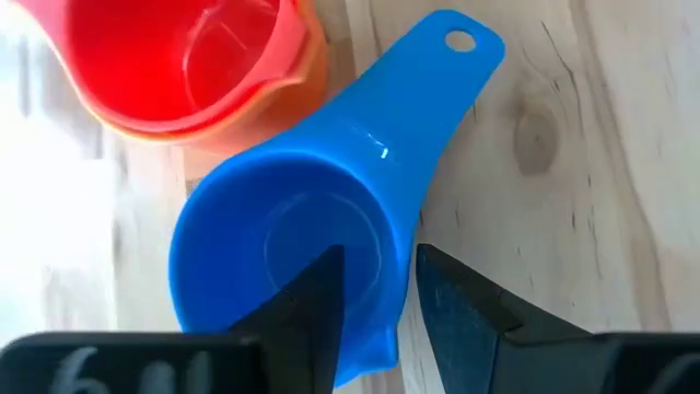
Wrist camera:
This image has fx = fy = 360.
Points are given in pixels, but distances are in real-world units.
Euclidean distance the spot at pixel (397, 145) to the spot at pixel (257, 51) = 0.09 meters
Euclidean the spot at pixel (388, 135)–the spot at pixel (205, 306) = 0.08 meters
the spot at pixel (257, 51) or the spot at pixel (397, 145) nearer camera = the spot at pixel (397, 145)
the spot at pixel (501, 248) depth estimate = 0.14 meters
